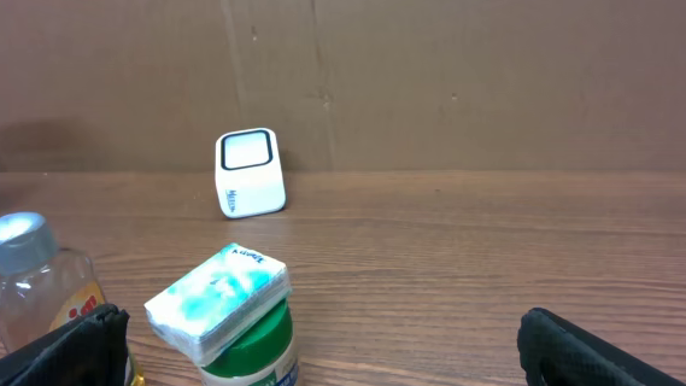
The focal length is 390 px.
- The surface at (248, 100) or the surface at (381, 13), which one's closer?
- the surface at (381, 13)
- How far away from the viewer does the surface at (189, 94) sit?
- approx. 656 mm
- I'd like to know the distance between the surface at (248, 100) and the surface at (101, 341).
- approx. 592 mm
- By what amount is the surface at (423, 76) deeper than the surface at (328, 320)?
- approx. 207 mm
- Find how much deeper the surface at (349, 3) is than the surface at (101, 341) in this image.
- approx. 452 mm
